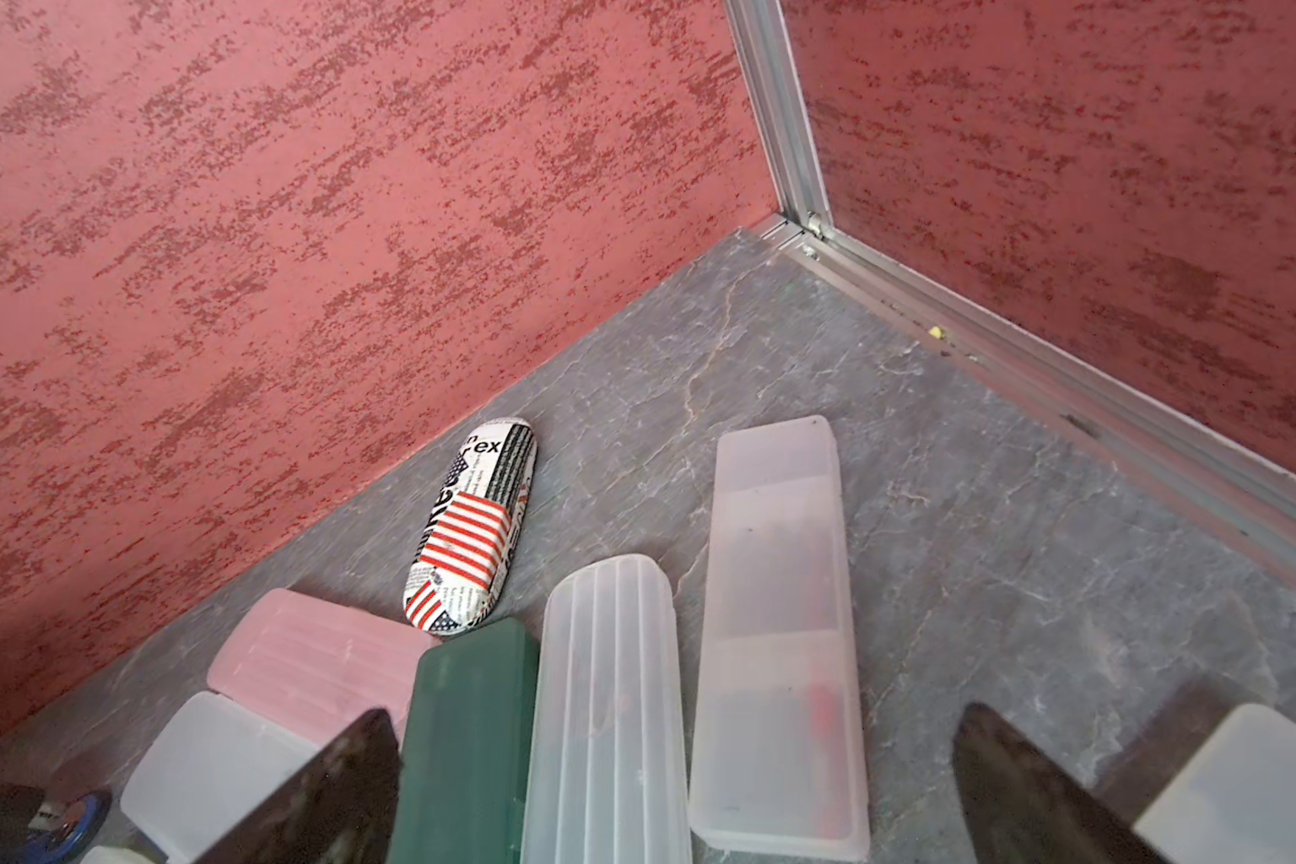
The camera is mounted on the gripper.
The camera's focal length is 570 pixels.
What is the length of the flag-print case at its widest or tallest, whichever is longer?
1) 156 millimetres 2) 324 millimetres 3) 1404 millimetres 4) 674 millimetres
1)

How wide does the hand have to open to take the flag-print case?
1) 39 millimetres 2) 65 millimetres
2)

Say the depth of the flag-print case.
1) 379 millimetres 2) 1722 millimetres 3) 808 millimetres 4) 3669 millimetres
1)

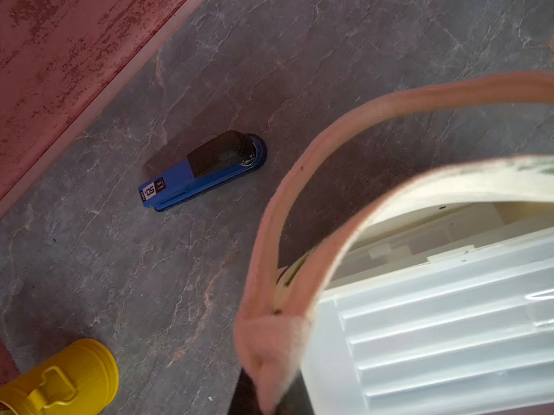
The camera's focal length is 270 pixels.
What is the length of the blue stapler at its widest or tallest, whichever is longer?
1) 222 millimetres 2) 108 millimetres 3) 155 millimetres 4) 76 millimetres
3)

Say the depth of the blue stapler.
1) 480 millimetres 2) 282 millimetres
2)

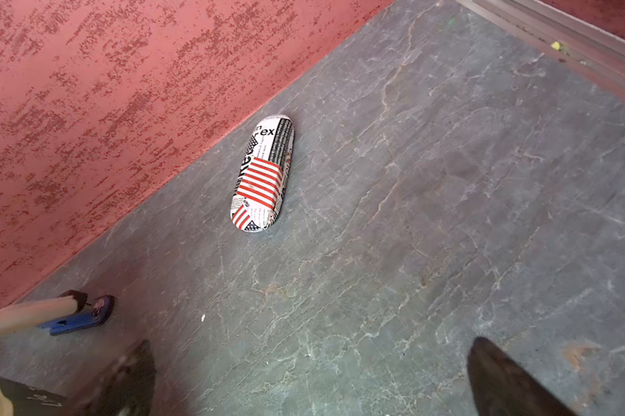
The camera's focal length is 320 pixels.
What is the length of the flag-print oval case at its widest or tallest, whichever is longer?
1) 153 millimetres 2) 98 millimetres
1)

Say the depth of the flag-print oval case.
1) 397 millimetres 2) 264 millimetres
1)

